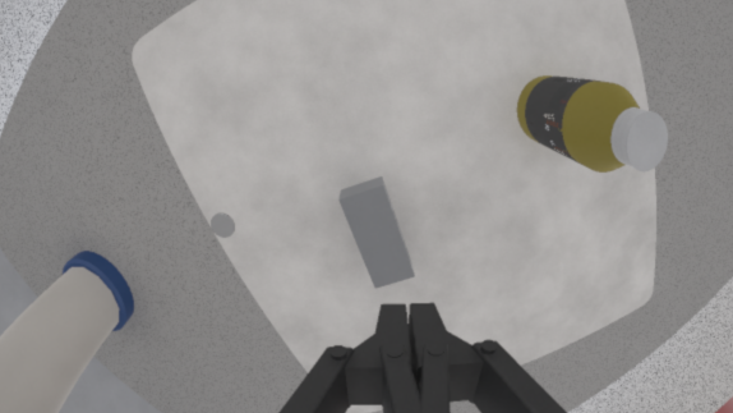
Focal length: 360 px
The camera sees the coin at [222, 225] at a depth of two hundred seventy millimetres.
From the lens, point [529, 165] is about two hundred fifty-three millimetres away.
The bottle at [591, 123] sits one hundred fifty-four millimetres from the camera.
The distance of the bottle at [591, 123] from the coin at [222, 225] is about two hundred sixty-four millimetres.
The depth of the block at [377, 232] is two hundred fifty millimetres.
